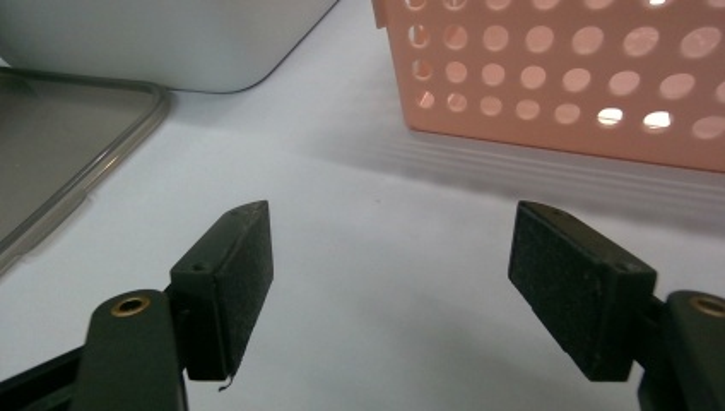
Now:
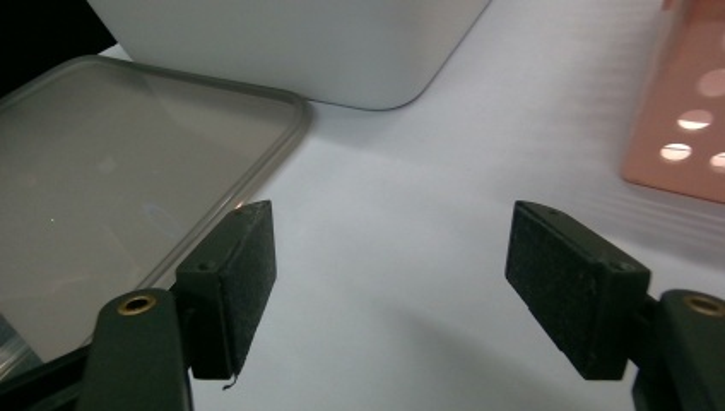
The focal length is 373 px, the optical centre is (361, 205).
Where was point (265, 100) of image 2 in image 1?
[132, 92]
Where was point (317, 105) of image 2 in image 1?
[176, 93]
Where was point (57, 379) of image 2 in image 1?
on the gripper
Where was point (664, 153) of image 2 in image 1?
[418, 100]
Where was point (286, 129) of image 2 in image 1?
[141, 114]
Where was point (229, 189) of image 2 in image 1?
[84, 171]
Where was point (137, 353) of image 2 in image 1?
on the gripper
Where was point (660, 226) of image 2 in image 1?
[426, 161]
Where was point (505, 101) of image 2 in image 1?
[336, 75]
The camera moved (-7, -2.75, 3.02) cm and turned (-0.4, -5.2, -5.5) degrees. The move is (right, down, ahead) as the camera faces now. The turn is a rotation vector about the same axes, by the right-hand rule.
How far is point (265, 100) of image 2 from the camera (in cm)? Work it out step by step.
Same point in image 1: (132, 92)
Lens distortion: small
Corrected for the turn = (132, 92) rotated by (0.4, 5.2, 5.5) degrees = (187, 76)
Shift in x = 187 − 265 = -78 px
Pixels from centre = 187 − 361 = -174 px
Depth = (focal length × move right − pixels from centre × move ahead) ÷ shift = (373 × (-7) − (-174) × 3.02) ÷ (-78) = (-2611 − (-525.48)) ÷ (-78) = -2085.52 ÷ (-78) = 26.7 cm
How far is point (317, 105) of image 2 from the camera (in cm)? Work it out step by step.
Same point in image 1: (176, 93)
Lens distortion: small
Corrected for the turn = (176, 93) rotated by (0.4, 5.2, 5.5) degrees = (227, 79)
Shift in x = 227 − 317 = -90 px
Pixels from centre = 227 − 361 = -134 px
Depth = (focal length × move right − pixels from centre × move ahead) ÷ shift = (373 × (-7) − (-134) × 3.02) ÷ (-90) = (-2611 − (-404.68)) ÷ (-90) = -2206.32 ÷ (-90) = 24.5 cm
